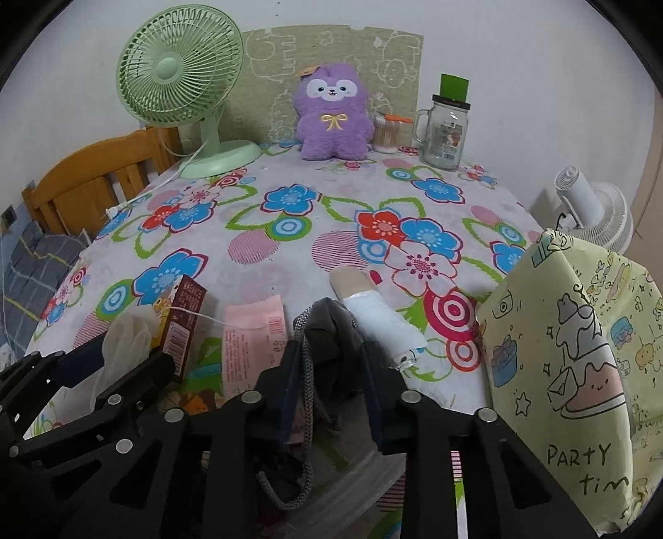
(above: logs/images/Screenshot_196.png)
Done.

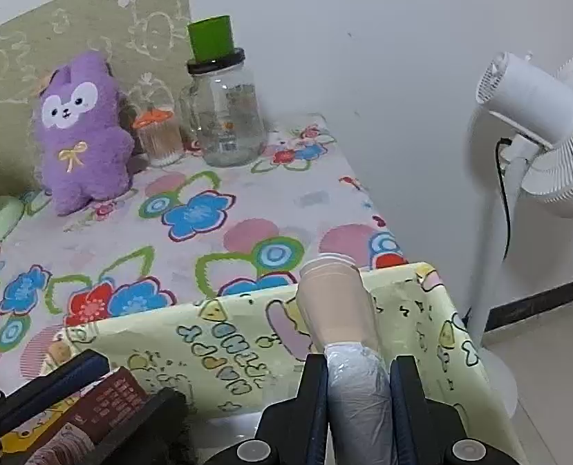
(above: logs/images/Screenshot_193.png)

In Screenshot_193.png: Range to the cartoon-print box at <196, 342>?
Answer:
Looks like 7.8 in.
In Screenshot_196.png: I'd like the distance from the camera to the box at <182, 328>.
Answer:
That's 5.3 in.
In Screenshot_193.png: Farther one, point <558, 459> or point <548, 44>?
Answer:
Looks like point <558, 459>.
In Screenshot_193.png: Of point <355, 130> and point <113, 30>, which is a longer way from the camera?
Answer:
I'd go with point <355, 130>.
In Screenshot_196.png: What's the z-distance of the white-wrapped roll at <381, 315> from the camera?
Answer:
I'd estimate 6.5 in.
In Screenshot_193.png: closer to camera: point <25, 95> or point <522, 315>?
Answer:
I'd say point <25, 95>.
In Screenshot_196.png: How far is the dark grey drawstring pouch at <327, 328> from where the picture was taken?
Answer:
4.6 in, roughly.
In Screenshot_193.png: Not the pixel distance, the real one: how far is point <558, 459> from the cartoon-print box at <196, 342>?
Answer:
I get 39.0 in.
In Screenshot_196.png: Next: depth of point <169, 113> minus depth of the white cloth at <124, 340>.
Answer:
About 6.8 in further away.
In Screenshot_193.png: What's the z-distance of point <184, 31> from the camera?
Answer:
It's roughly 22.2 in from the lens.
